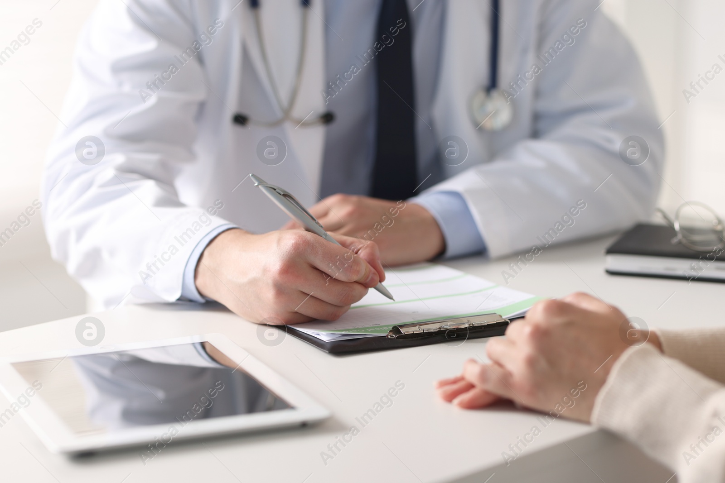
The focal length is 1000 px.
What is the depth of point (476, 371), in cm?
69.9
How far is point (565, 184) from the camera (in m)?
1.144
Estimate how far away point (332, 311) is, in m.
0.836
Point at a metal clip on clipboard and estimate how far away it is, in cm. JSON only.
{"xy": [446, 327], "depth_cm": 80.6}
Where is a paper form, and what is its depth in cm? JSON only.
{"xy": [422, 303], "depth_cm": 87.8}
